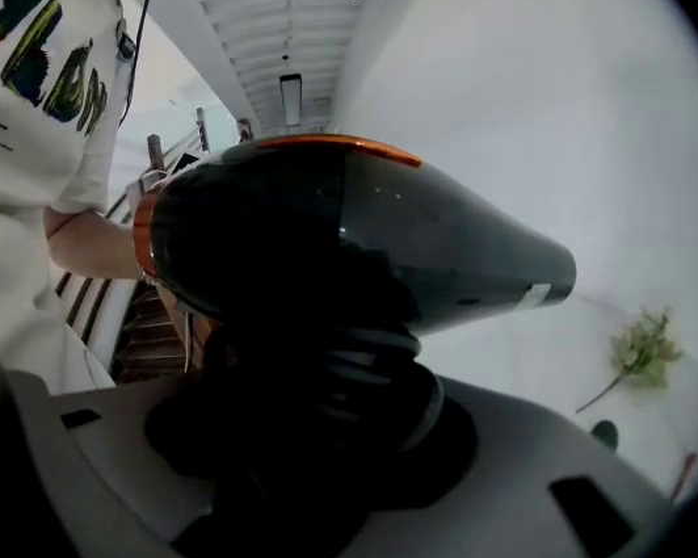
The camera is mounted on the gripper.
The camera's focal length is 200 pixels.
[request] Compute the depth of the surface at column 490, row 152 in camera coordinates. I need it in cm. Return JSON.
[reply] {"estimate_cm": 58.9}
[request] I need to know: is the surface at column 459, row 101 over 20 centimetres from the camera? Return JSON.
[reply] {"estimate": true}
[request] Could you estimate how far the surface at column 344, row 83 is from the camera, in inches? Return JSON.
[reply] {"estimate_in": 61.0}
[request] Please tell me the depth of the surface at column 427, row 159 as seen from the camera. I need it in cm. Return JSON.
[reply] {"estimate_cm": 95.7}
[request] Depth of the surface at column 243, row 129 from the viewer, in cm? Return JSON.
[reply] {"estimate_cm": 179.5}
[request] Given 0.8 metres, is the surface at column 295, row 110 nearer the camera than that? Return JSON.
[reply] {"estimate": false}
